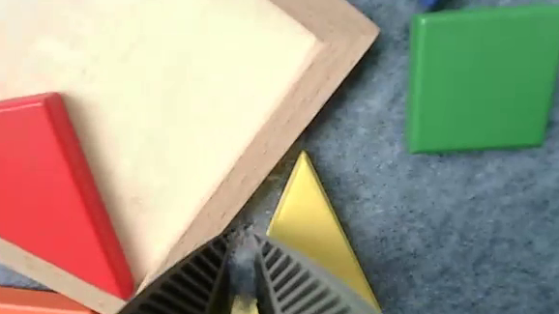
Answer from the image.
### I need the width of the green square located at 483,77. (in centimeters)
3.3

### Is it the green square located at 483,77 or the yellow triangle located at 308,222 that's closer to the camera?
green square

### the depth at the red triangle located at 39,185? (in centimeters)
12.2

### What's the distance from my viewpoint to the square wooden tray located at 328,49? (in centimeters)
10.7

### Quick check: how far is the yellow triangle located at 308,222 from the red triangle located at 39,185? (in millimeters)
77

